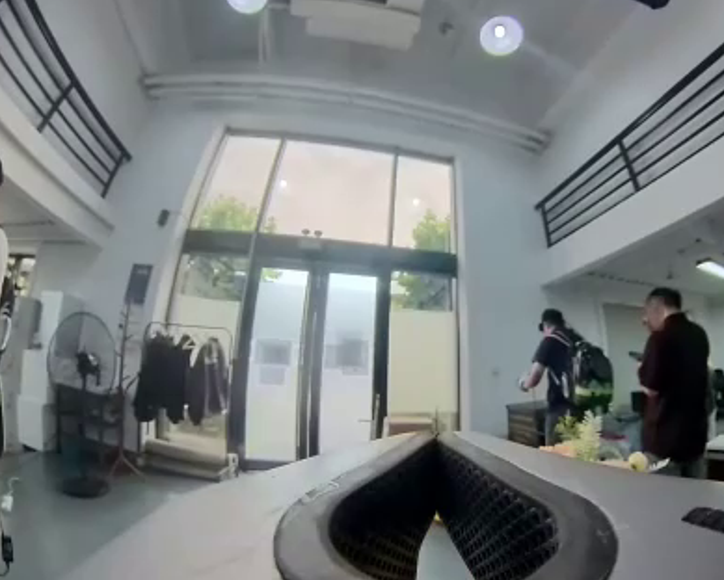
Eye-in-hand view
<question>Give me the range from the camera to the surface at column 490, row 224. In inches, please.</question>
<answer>About 135.8 in</answer>
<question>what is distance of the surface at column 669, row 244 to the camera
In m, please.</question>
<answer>About 1.981 m</answer>
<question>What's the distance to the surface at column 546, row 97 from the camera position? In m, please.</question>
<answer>About 3.113 m</answer>
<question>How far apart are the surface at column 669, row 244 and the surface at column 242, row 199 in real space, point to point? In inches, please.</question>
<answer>About 203.3 in</answer>
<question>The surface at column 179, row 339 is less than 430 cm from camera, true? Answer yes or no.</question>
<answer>Yes</answer>
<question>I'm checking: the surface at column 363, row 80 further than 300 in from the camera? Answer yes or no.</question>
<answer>No</answer>
